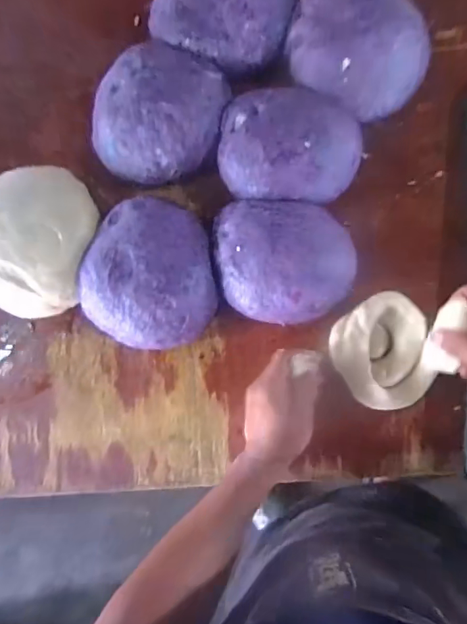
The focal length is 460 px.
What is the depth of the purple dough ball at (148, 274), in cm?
53.1
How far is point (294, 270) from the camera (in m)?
0.485
